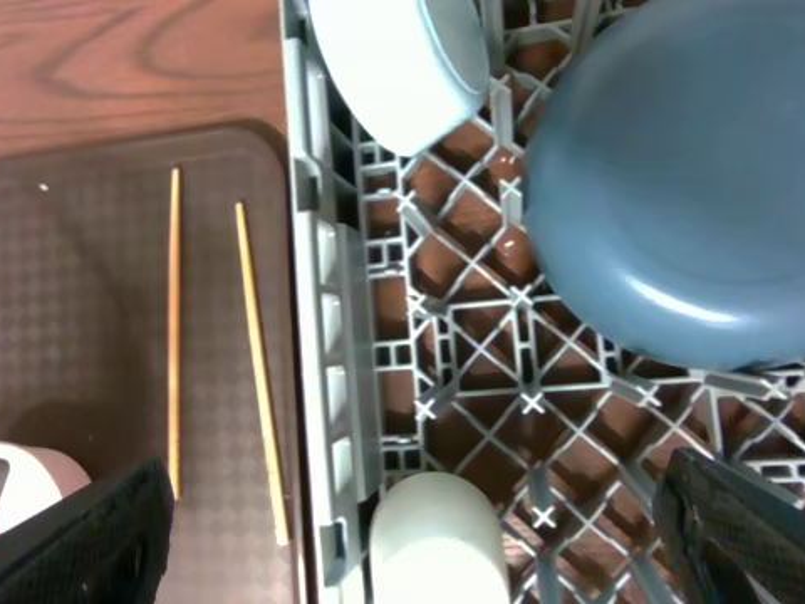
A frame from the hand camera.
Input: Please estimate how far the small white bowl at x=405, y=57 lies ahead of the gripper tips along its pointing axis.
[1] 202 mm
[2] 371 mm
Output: 1
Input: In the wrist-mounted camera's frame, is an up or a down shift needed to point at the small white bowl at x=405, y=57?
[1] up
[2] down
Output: 1
